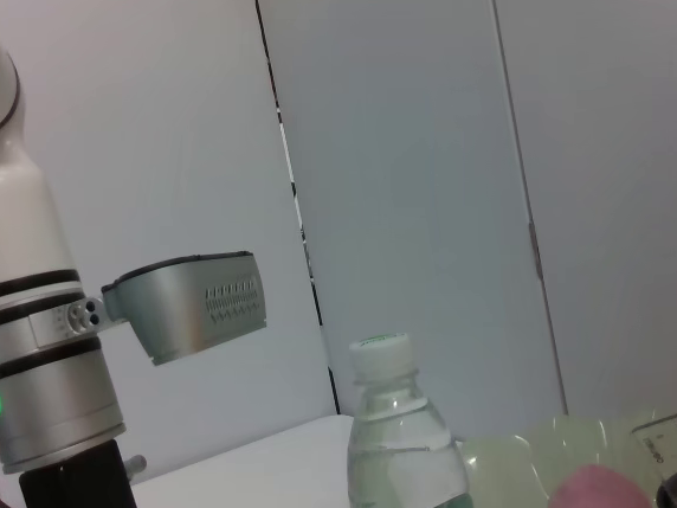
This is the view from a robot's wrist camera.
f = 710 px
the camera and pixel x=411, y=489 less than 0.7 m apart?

Yes.

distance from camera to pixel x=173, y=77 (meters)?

0.868 m.

